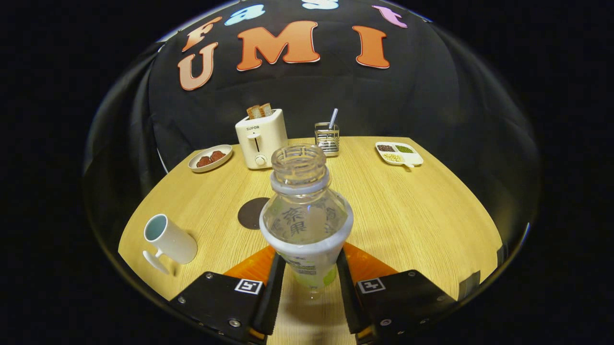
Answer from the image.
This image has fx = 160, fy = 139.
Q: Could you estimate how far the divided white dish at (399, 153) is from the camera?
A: 45.5 cm
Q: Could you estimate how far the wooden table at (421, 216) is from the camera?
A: 25.6 cm
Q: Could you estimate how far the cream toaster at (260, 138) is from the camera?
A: 38.4 cm
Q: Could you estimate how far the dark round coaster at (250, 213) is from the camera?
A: 29.3 cm
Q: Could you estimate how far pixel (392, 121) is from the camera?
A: 60.1 cm
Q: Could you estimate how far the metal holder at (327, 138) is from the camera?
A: 47.9 cm
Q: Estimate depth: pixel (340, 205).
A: 9.4 cm
